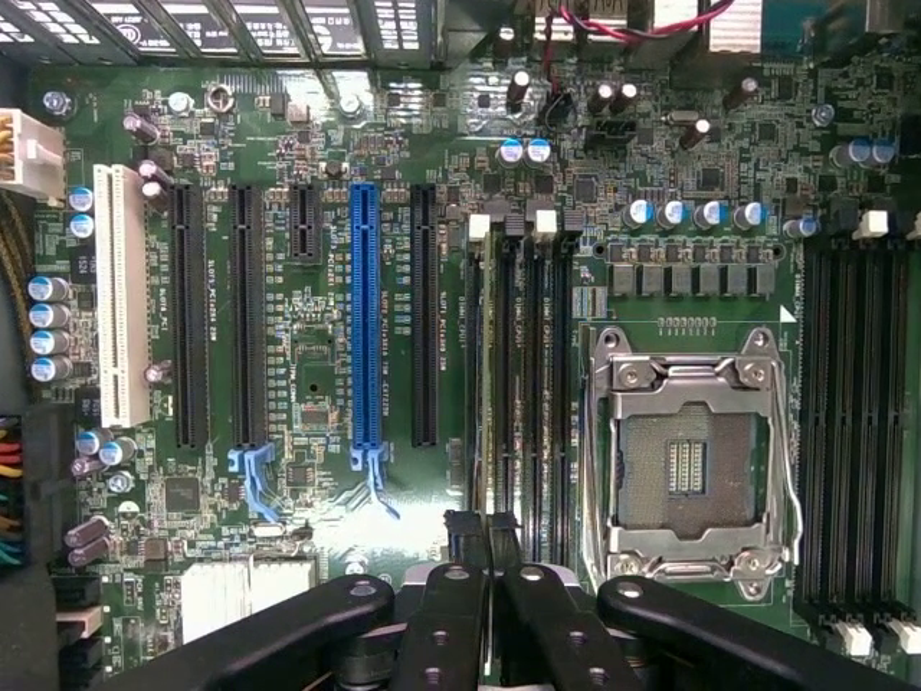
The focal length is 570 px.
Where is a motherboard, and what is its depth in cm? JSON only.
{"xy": [366, 305], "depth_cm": 19.9}
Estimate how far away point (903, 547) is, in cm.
21.3
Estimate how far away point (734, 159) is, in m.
0.21
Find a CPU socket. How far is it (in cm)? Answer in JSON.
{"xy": [685, 461], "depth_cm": 20.7}
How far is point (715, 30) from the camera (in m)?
0.17
